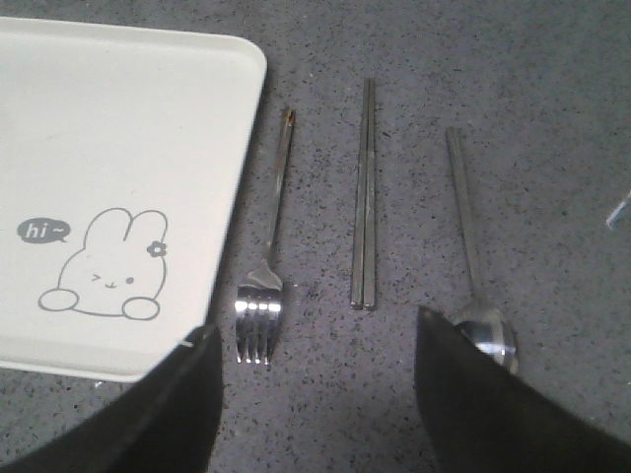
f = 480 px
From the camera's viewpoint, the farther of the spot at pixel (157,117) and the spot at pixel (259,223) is the spot at pixel (157,117).
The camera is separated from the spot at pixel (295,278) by 28.1 cm.
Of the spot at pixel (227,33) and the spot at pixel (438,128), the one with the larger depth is the spot at pixel (227,33).
